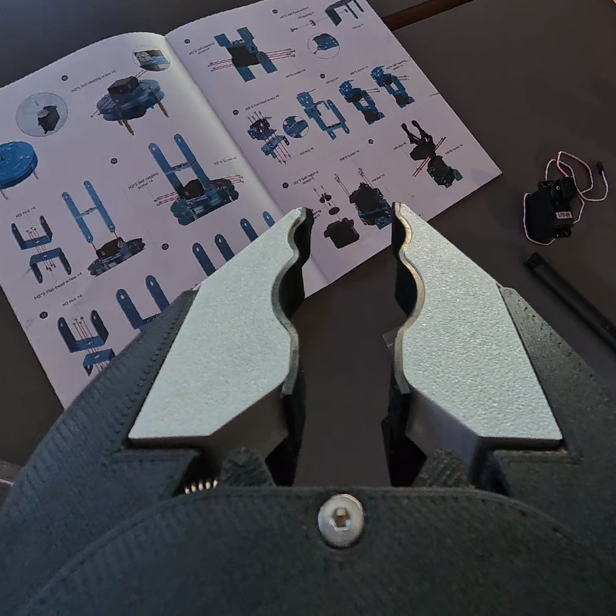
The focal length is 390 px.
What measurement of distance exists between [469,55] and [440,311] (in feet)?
1.404

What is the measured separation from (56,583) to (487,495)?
5.3cm

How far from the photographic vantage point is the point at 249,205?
12.97 inches

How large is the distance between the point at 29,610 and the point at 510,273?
369 mm

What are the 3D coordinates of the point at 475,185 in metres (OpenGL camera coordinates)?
(0.166, 0.122, -0.354)

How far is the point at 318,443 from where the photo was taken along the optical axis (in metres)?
0.317

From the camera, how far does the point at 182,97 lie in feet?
1.103

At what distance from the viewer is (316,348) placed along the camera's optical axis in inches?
12.83

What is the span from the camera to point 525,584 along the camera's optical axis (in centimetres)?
4.8

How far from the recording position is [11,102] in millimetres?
334

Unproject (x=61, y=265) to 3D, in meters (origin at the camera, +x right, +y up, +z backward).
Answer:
(-0.183, 0.037, -0.323)

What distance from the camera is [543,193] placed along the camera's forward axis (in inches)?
12.57

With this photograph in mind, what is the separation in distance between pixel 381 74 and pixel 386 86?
0.051 feet

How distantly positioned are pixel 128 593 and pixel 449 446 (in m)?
0.047

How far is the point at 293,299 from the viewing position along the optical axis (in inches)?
4.30

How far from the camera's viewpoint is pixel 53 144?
0.330 metres

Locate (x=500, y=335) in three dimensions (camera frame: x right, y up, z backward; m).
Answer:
(0.040, -0.005, -0.079)
